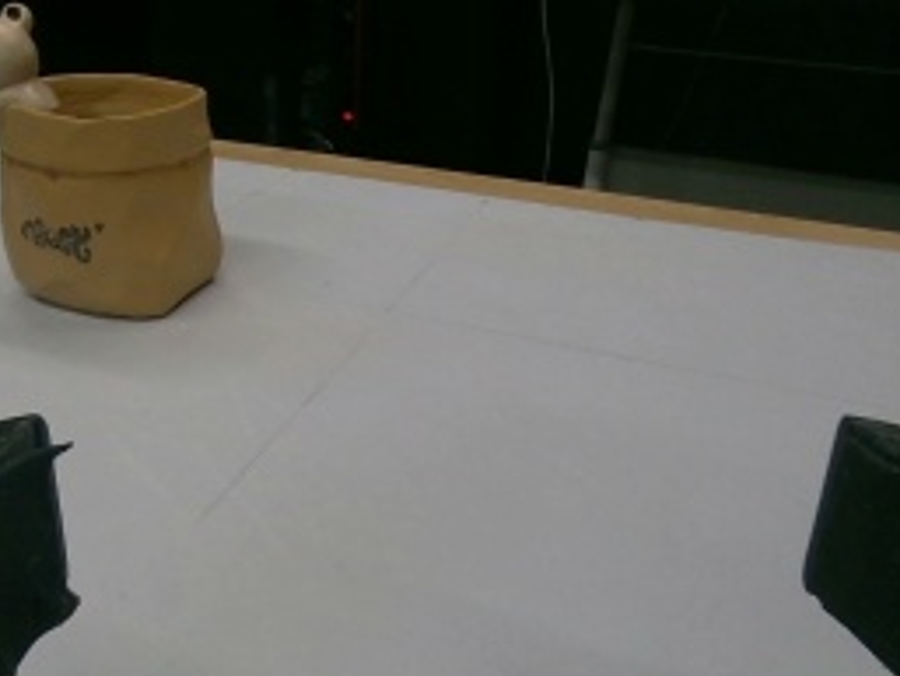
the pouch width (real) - 0.079 meters
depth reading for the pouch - 0.268 meters
